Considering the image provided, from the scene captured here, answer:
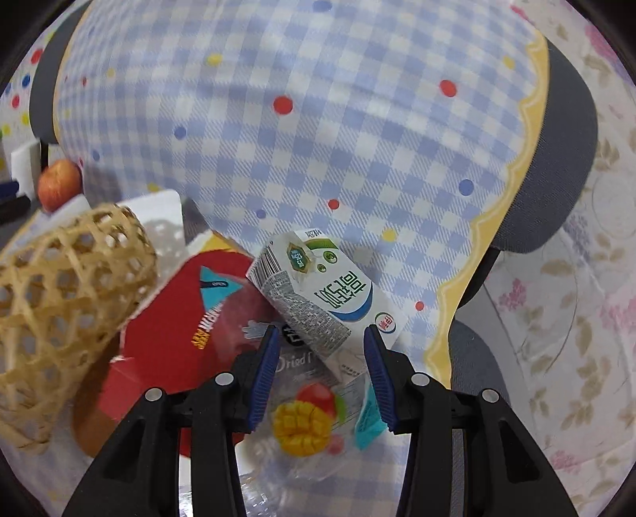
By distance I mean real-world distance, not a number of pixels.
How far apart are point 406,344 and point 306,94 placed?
0.728 feet

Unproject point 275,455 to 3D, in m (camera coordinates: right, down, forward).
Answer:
(-0.029, 0.116, 0.121)

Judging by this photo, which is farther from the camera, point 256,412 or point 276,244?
point 276,244

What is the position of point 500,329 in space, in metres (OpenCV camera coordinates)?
(0.313, 0.101, 0.334)

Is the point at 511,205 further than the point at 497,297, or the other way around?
the point at 497,297

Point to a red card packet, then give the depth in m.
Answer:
[179, 330], 0.114 m

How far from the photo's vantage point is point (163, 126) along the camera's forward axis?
5.94 inches

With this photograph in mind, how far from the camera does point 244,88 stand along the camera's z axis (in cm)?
14.1

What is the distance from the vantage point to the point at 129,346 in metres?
0.090

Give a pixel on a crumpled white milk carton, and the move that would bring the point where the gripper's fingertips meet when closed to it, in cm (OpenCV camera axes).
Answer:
[322,298], offset (0.0, -1.9, 2.9)

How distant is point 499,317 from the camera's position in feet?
1.116

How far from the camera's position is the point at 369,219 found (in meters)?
0.204

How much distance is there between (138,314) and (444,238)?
0.236 m

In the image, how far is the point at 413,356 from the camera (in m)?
0.198

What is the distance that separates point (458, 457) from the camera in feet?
0.441

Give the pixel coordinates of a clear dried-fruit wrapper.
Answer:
[310, 414]

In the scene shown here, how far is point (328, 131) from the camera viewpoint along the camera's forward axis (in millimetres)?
162

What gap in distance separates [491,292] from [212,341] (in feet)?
1.439

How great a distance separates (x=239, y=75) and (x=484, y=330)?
0.504 meters

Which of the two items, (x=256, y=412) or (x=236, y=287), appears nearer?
(x=256, y=412)
